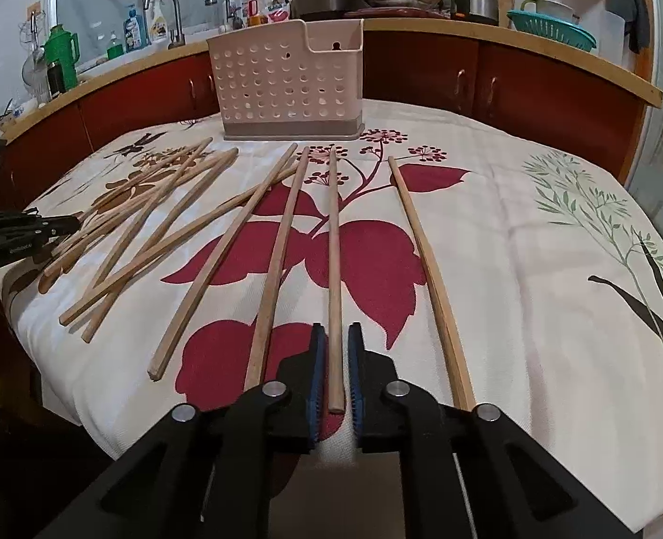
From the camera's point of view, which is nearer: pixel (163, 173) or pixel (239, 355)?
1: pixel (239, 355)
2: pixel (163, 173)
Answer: 1
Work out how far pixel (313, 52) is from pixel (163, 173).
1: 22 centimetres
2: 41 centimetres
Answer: 1
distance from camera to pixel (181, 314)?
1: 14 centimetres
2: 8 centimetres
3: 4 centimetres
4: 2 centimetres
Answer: 1
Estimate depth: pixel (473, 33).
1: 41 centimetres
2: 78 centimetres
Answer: 1
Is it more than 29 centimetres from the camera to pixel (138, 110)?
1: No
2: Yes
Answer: 2
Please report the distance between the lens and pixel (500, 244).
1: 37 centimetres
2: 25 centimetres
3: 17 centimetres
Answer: 3
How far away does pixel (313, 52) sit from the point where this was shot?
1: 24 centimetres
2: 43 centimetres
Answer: 1
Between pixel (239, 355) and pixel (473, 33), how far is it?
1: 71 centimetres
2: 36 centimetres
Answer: 1
